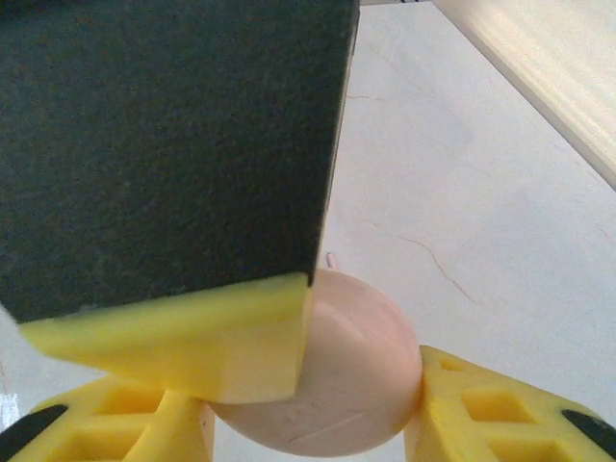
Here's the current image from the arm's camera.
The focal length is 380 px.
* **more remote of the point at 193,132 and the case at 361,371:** case at 361,371
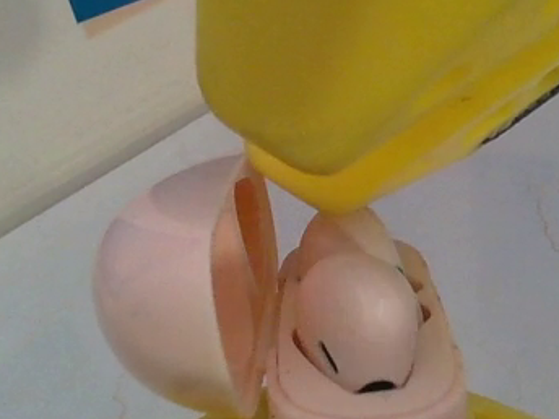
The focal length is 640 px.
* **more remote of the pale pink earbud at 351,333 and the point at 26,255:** point at 26,255
